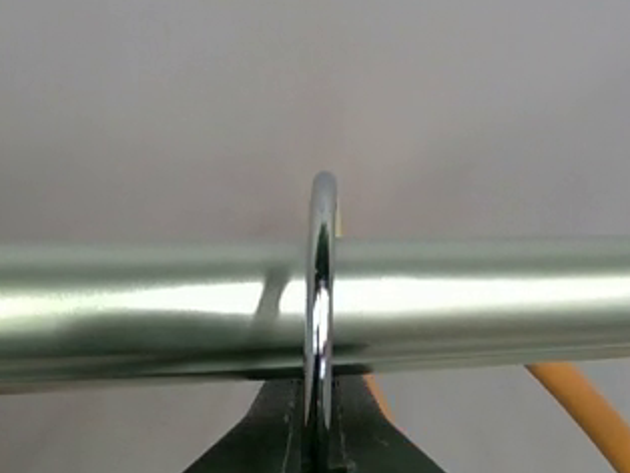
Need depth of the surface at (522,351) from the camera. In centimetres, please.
11.6
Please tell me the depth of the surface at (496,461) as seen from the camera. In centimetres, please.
54.2
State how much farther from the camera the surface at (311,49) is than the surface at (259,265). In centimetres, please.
22.9
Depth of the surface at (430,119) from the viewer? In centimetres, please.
36.4
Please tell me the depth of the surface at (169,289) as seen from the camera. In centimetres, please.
10.1
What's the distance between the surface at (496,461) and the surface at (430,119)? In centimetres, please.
28.8
